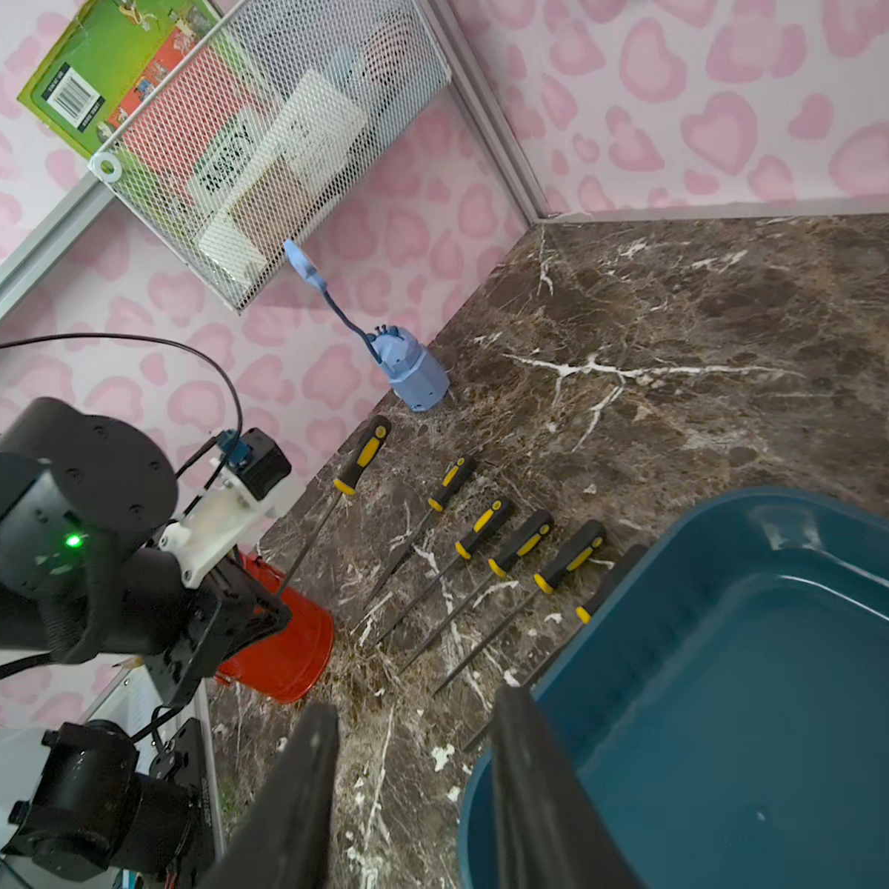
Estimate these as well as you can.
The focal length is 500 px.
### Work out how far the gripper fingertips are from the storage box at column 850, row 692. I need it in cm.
approximately 25.9 cm

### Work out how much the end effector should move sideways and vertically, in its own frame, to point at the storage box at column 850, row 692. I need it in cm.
20.8 cm right; 11.5 cm down

